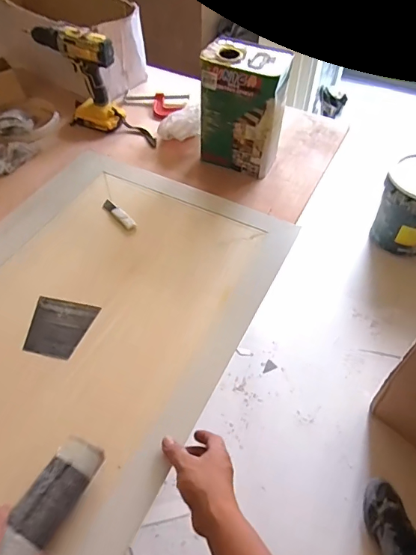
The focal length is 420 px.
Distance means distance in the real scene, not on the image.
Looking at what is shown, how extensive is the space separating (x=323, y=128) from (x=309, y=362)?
2.686 ft

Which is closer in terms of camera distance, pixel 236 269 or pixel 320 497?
pixel 236 269

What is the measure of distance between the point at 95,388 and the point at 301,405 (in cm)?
97.3

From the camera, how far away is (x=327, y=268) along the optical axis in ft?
6.672

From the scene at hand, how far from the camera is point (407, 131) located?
244.8cm

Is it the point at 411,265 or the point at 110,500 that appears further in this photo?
the point at 411,265

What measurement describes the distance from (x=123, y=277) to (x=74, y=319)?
0.106m

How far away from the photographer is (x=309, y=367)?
1.498m

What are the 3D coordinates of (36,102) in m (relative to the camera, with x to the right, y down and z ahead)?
(-0.425, -0.432, 1.046)

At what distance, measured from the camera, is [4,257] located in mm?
742

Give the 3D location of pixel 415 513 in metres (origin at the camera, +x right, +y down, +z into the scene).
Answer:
(0.579, 0.658, 1.179)

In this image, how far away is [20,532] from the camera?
447mm

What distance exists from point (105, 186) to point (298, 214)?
397 millimetres

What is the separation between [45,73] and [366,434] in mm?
1380

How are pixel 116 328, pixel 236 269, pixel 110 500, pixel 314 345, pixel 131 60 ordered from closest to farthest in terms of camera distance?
1. pixel 110 500
2. pixel 116 328
3. pixel 236 269
4. pixel 131 60
5. pixel 314 345

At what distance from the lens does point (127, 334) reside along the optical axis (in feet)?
2.137

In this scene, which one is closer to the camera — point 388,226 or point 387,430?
point 387,430

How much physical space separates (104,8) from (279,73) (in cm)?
62.2

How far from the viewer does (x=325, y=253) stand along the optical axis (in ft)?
6.681

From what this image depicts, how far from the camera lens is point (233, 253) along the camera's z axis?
2.525ft

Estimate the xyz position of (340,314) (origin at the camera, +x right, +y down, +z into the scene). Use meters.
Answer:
(0.509, 0.143, 1.629)

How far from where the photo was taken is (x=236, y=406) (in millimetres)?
1393

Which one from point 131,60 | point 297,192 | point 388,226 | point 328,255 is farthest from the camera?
point 328,255
